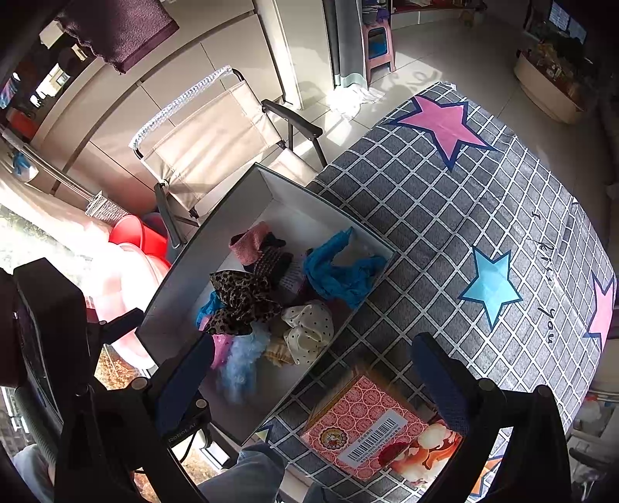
the pink carton near (368, 426) vs the white-lined storage box near (182, 271) closest: The pink carton
shallower of the beige folding chair near (217, 135) and the white polka-dot cloth near (310, 325): The white polka-dot cloth
further back: the blue cloth near (341, 271) or the pink knitted hat near (250, 242): The pink knitted hat
